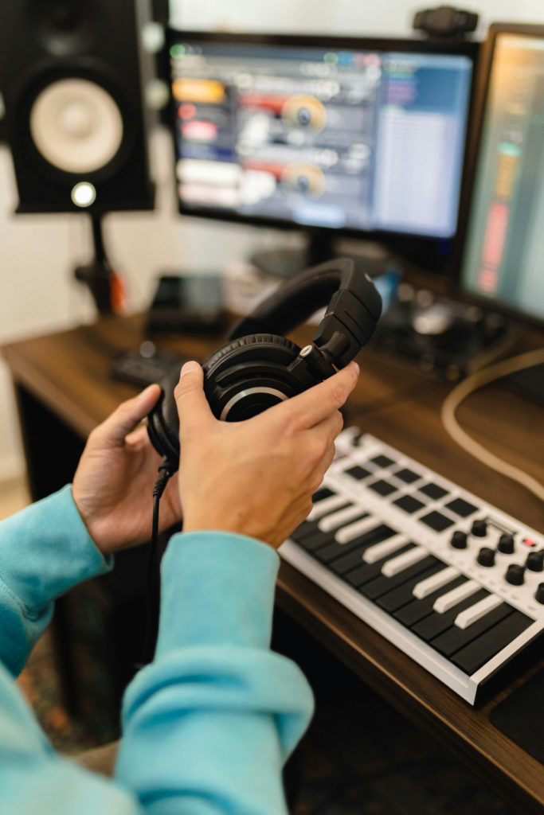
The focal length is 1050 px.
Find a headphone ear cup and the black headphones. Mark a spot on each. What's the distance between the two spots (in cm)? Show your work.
Headphone ear cup: at (252, 376), depth ~ 84.8 cm
Black headphones: at (275, 355), depth ~ 85.8 cm
Difference in the image plane ~ 2.5 cm
Depth difference = 85.8 - 84.8 = 1.0 cm
Straight-line distance = sqrt(difference in the image plane**2 + depth difference**2) = sqrt(2.5**2 + 1.0**2) = 2.7 cm
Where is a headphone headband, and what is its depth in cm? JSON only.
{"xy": [317, 294], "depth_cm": 96.6}
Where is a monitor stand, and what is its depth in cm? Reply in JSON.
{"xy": [311, 257], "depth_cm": 159.9}
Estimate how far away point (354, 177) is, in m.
1.434
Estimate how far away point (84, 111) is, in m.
1.398
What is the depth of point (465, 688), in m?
0.821
